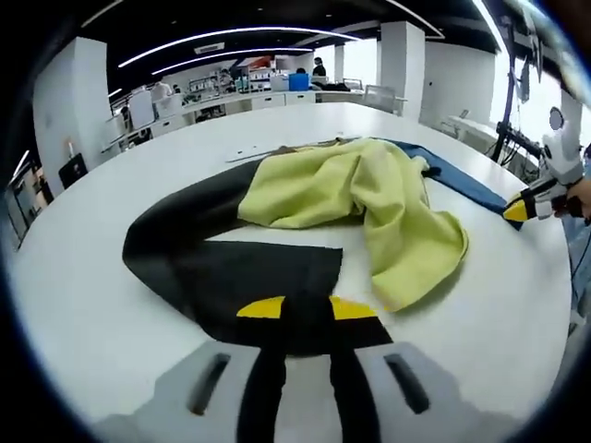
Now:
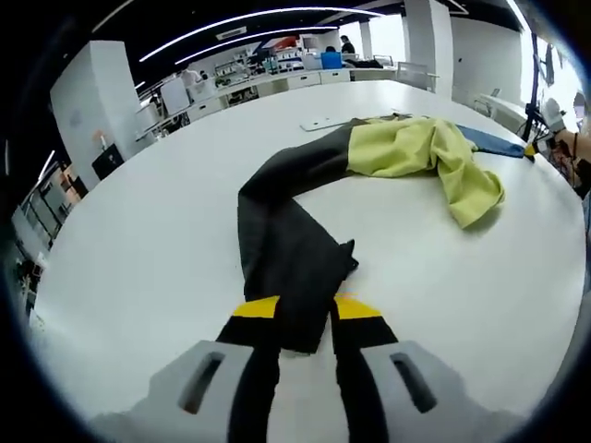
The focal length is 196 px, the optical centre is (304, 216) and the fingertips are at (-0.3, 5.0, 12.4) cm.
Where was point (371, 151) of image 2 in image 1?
[275, 192]
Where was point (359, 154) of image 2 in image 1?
[256, 198]
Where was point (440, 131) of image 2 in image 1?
[367, 163]
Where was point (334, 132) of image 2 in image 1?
[240, 166]
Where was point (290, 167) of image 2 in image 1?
[176, 212]
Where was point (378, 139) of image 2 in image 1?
[292, 174]
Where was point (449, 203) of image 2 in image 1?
[373, 274]
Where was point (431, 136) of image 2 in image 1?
[354, 170]
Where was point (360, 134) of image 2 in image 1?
[269, 168]
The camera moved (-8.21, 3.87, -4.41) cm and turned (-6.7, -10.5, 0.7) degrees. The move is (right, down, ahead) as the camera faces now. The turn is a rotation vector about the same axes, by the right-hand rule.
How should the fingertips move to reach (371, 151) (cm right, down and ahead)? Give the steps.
Match in image 1: (275, 192)
Lens distortion: too large to triangulate
Depth ≈ 23.7 cm
Right of the camera ≈ 8.9 cm
Down from the camera ≈ -8.5 cm
Offset = (right, down, depth) − fingertips = (8.9, -8.5, 23.7) − (-0.3, 5.0, 12.4) = (9.2, -13.5, 11.3) cm
Between the fingers? no
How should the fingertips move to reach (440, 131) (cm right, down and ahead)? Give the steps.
Match in image 1: (367, 163)
Lens distortion: too large to triangulate
Depth ≈ 16.9 cm
Right of the camera ≈ 15.7 cm
Down from the camera ≈ -9.8 cm
Offset = (right, down, depth) − fingertips = (15.7, -9.8, 16.9) − (-0.3, 5.0, 12.4) = (16.0, -14.8, 4.5) cm
Between the fingers? no
